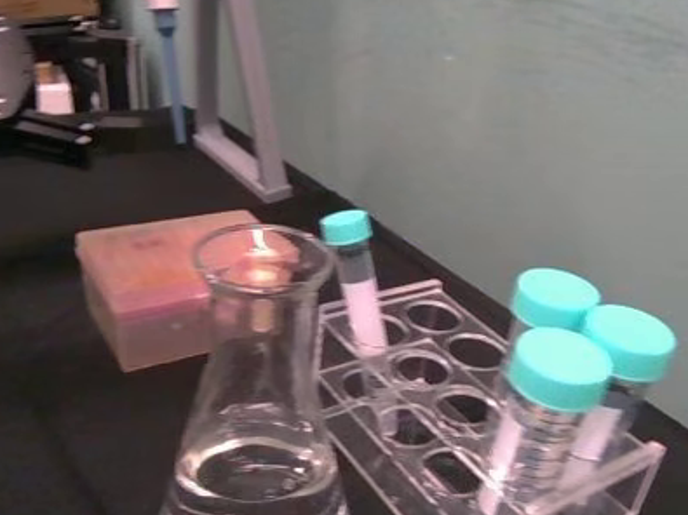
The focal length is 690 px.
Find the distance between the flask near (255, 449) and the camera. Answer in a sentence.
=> The camera sees the flask near (255, 449) at a depth of 23.6 centimeters.
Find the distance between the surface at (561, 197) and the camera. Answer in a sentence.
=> The camera sees the surface at (561, 197) at a depth of 77.0 centimeters.
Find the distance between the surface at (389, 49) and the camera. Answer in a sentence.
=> The camera sees the surface at (389, 49) at a depth of 97.1 centimeters.
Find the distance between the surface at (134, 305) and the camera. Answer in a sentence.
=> The camera sees the surface at (134, 305) at a depth of 38.5 centimeters.
